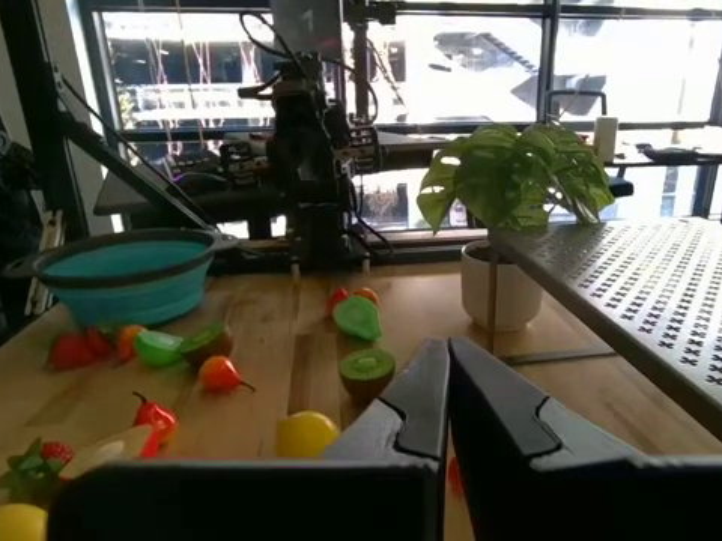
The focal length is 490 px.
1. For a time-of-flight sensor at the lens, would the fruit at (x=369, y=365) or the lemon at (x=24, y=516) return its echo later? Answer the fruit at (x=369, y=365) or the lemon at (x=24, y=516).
the fruit
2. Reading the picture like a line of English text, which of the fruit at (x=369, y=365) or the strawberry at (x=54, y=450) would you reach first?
the strawberry
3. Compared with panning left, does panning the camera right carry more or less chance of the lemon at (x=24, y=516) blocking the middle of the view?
less
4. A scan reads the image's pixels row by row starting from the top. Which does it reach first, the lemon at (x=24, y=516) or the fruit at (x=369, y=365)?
the fruit
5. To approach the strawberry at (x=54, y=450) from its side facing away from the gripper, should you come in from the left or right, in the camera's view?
left
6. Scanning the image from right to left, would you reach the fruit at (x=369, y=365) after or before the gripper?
after
